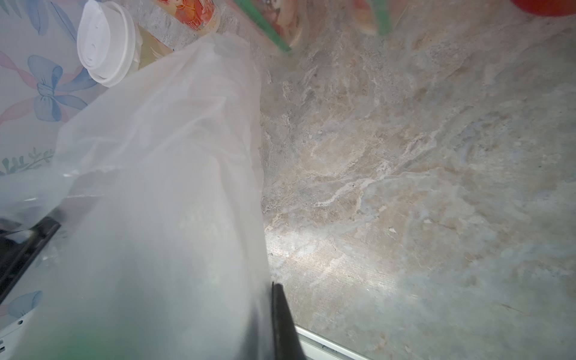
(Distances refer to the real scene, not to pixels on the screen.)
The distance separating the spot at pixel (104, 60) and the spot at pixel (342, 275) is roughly 0.414 meters.
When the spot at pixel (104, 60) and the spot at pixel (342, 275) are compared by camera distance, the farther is the spot at pixel (342, 275).
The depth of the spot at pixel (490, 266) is 0.248 meters.
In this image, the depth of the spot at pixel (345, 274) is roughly 0.312 meters.
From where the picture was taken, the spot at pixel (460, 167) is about 0.257 meters away.
